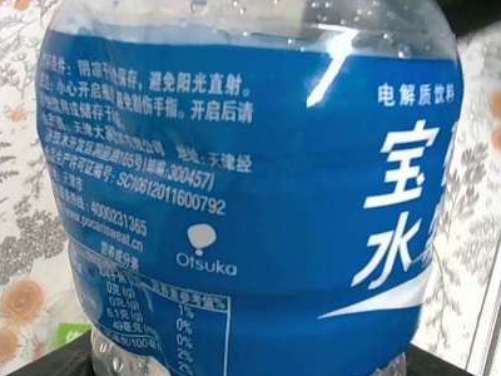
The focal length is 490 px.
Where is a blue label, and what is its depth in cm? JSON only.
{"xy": [248, 192], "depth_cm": 6.1}
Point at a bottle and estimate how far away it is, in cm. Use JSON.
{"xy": [251, 108], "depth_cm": 5.8}
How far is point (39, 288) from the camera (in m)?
0.450
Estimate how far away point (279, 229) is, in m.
0.063
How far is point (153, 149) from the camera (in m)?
0.061
